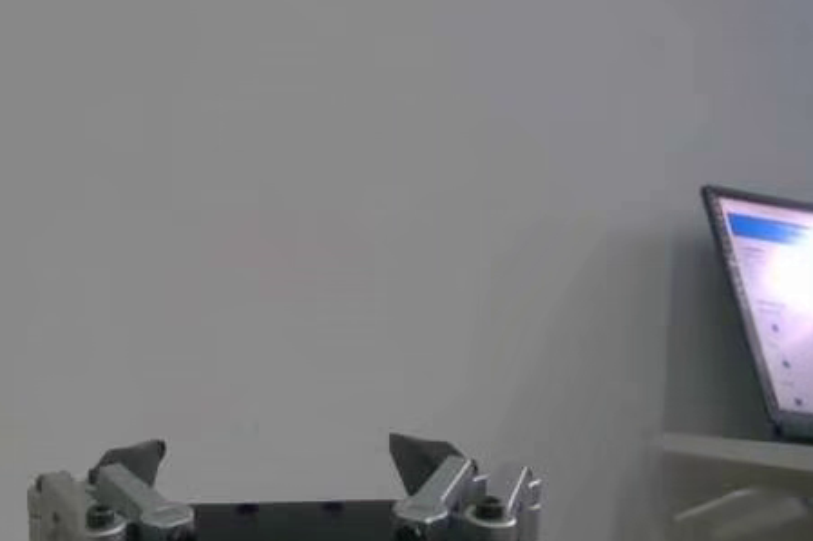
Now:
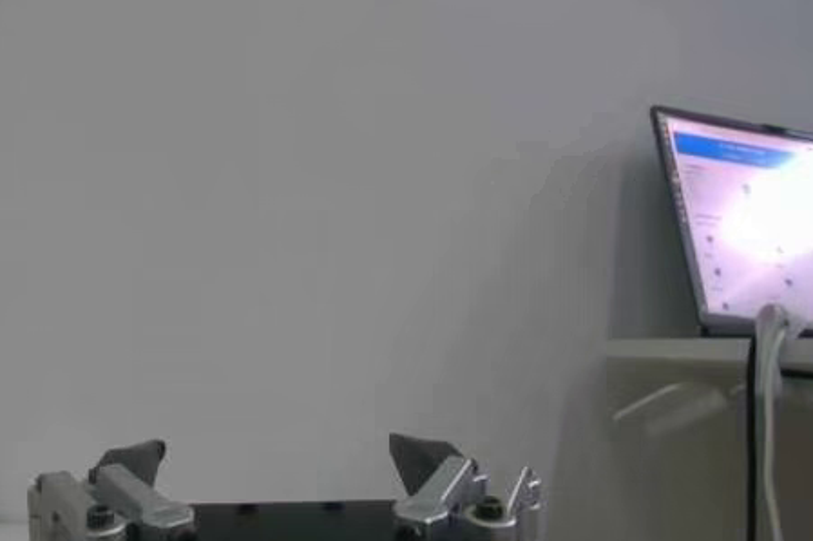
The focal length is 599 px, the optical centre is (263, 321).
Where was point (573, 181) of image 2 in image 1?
[621, 264]
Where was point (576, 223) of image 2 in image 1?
[626, 307]
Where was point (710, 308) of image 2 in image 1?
[781, 404]
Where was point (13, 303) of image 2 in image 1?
[44, 386]
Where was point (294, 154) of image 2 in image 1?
[331, 237]
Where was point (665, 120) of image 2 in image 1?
[718, 201]
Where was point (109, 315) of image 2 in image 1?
[140, 401]
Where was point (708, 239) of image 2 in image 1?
[774, 328]
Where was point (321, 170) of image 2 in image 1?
[359, 254]
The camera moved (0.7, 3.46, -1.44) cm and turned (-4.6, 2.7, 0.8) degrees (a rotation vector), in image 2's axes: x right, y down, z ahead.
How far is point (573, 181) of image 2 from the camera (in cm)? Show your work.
Same point in image 1: (621, 264)
Lens distortion: small
With the camera's turn undone = (621, 264) rotated by (4.6, -2.7, -0.8) degrees = (586, 212)
Parallax in y = 212 - 181 = 31 px
Pixels from centre = 212 - 321 = -109 px
Depth = (focal length * move down - pixels from centre * move ahead) / parallax = (599 * 3.46 - (-109) * (-1.44)) / 31 = (2072.54 - 156.96) / 31 = 1915.58 / 31 = 61.8 cm
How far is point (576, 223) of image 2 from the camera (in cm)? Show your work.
Same point in image 1: (626, 307)
Lens distortion: small
With the camera's turn undone = (626, 307) rotated by (4.6, -2.7, -0.8) degrees = (590, 255)
Parallax in y = 255 - 223 = 32 px
Pixels from centre = 255 - 321 = -66 px
Depth = (focal length * move down - pixels from centre * move ahead) / parallax = (599 * 3.46 - (-66) * (-1.44)) / 32 = (2072.54 - 95.04) / 32 = 1977.5 / 32 = 61.8 cm
